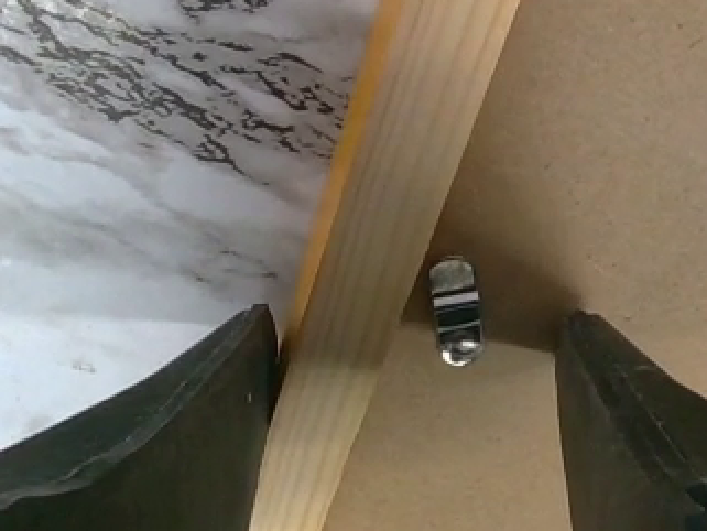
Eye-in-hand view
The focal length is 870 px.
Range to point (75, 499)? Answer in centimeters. 7.7 centimeters
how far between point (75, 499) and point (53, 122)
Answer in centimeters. 7.6 centimeters
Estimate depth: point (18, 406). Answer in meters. 0.169 meters
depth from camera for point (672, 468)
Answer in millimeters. 80 millimeters
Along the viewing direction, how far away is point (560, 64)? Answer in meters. 0.130 meters
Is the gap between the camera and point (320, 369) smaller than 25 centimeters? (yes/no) yes
